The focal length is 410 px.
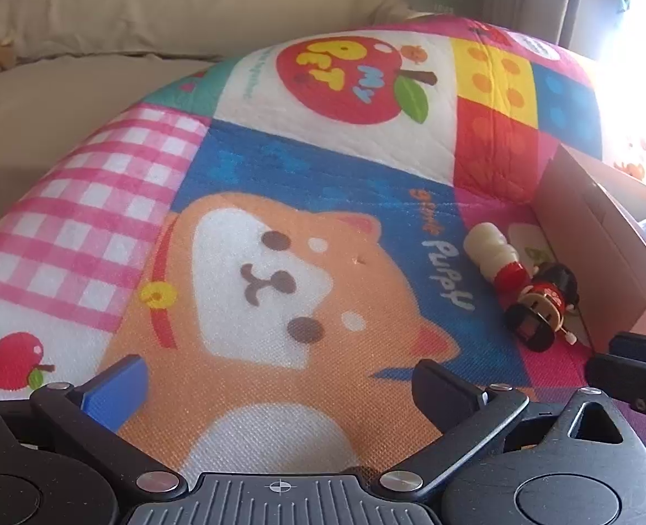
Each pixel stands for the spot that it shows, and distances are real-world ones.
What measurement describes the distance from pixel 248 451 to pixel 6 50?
4.161 ft

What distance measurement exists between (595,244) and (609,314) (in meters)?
0.06

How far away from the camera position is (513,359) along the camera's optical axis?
0.20 meters

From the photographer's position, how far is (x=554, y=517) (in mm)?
48

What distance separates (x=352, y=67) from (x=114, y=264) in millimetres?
271

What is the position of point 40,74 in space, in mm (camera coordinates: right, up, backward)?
(-658, 455, -737)

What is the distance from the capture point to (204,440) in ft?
0.45

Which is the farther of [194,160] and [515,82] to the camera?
[515,82]

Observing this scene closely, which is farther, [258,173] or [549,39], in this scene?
[549,39]

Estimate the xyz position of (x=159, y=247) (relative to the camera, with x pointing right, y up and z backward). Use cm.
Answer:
(-8.6, 0.8, -20.6)

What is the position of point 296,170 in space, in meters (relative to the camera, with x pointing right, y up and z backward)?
(-0.019, 0.066, -0.292)

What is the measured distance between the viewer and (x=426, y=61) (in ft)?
1.20

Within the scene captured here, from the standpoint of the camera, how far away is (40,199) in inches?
7.88

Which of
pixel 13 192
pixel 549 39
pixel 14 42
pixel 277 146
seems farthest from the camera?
pixel 14 42

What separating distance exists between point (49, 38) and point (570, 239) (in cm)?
126.9

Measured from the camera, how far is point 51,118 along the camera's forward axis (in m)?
0.55

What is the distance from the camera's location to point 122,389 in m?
0.11

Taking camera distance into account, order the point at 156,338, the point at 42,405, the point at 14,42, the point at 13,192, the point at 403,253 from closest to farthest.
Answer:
the point at 42,405 → the point at 156,338 → the point at 403,253 → the point at 13,192 → the point at 14,42

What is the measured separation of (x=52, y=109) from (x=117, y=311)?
2.057 feet

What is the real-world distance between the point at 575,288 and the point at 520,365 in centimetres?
7.2

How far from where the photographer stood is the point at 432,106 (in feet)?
1.15

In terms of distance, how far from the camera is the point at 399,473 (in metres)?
0.07

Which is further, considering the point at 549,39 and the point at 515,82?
the point at 549,39
